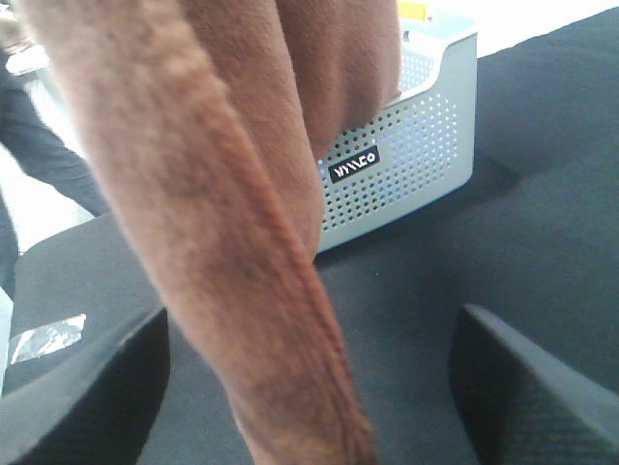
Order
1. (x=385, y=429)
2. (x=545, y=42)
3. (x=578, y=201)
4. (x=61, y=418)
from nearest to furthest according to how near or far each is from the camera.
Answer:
(x=61, y=418), (x=385, y=429), (x=578, y=201), (x=545, y=42)

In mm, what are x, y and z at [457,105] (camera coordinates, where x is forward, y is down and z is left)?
(413, -94, -126)

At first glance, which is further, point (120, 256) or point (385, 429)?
point (120, 256)

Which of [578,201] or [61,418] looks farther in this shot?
[578,201]

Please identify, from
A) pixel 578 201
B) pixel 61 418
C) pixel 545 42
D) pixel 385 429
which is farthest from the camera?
pixel 545 42

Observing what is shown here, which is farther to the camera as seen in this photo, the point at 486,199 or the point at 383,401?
the point at 486,199

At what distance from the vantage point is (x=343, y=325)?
1.267 ft

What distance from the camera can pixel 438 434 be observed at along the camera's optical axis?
31.3cm

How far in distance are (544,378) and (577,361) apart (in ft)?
0.942

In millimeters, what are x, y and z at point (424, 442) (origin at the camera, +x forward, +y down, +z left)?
(311, 144, -73)

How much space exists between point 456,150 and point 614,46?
11.79 inches

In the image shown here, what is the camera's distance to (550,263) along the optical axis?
0.385 metres

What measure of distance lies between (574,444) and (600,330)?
30.9 cm

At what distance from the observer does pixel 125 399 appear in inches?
3.69

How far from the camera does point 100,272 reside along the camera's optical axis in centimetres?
49.9

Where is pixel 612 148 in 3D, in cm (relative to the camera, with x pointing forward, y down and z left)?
(45.8, -6.3, -28.4)

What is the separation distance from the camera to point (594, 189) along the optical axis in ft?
1.405

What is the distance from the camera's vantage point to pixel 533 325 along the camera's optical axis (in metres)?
0.352

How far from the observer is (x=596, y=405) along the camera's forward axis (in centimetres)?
7.7

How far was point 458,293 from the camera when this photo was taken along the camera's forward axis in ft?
1.261

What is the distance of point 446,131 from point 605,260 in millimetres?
160

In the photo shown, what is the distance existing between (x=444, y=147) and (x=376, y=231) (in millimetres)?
96

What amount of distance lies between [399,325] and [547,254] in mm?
134
